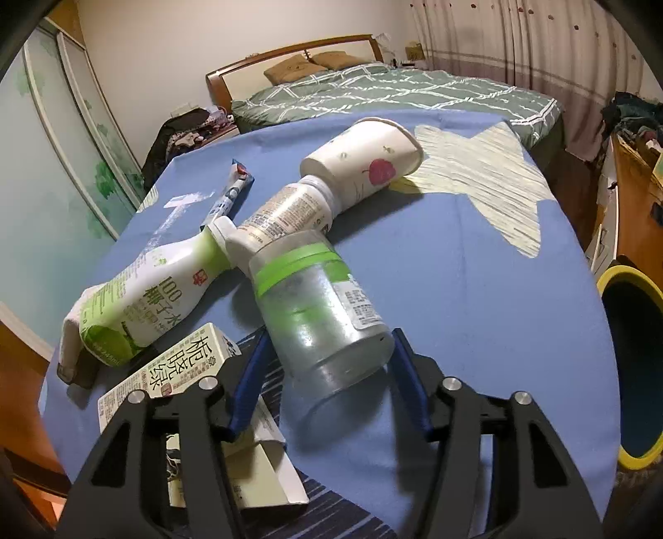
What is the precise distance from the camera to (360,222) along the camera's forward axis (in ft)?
0.651

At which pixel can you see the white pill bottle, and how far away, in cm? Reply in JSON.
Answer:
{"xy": [286, 216], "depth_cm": 15.3}

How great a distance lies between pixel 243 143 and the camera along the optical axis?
377mm

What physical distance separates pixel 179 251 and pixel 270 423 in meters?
0.127

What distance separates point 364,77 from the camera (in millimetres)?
1615

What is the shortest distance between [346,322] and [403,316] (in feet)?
0.197

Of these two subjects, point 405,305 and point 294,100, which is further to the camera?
point 294,100

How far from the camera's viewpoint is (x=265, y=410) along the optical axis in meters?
0.106

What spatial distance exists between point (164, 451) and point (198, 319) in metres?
0.126

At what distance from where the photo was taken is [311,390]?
0.307ft

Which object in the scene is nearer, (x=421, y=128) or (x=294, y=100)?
(x=421, y=128)

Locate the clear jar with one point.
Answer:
[319,311]

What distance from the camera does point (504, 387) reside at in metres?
0.097

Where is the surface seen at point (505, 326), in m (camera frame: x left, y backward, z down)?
(-0.101, -0.118, 0.031)

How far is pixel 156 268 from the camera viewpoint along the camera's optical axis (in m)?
0.143

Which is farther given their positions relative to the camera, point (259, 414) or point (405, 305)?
point (405, 305)

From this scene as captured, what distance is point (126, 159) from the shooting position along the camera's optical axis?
138.2 cm

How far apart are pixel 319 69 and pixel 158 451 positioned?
8.257 ft

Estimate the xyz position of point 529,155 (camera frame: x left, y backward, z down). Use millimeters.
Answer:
(-247, -215, -142)
